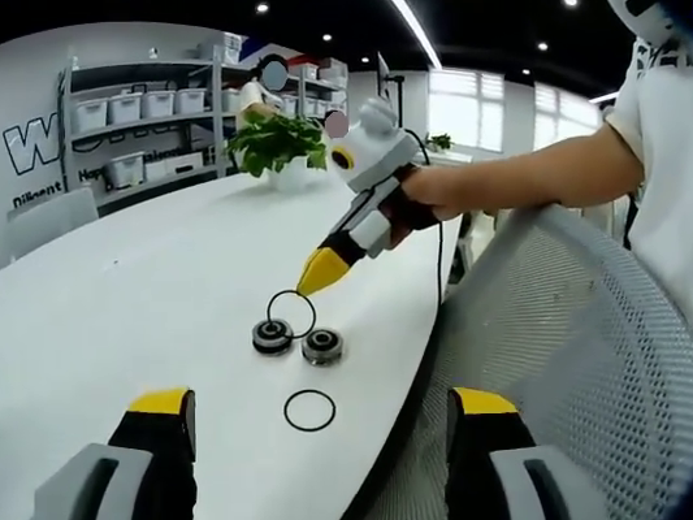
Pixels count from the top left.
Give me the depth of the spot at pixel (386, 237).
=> 245mm
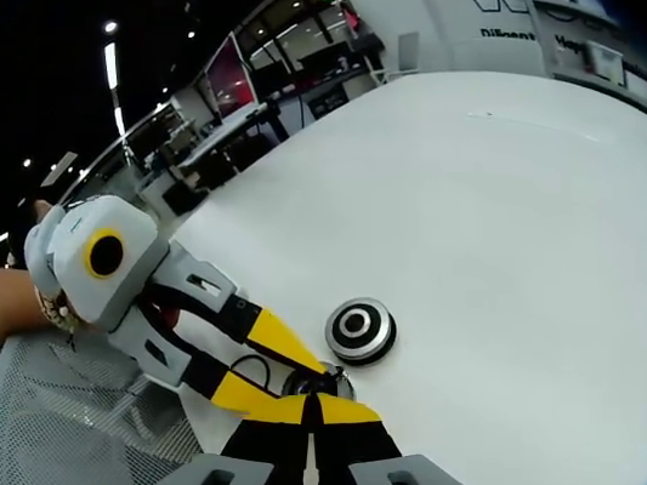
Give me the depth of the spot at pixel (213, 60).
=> 625mm
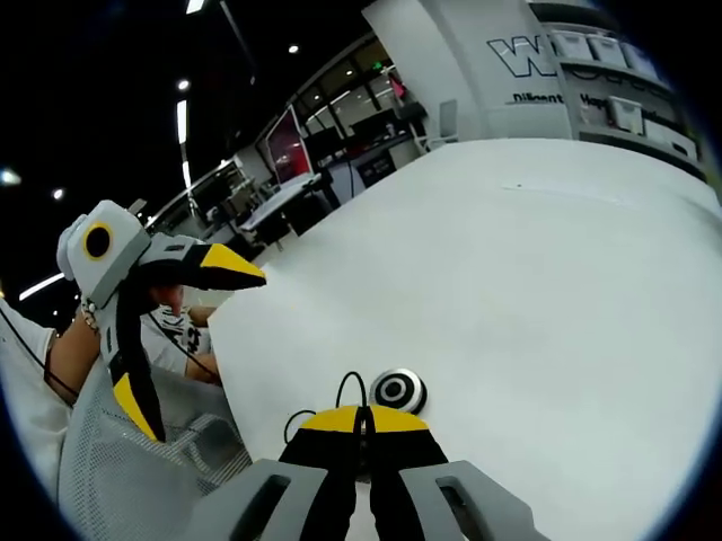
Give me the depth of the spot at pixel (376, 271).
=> 337mm
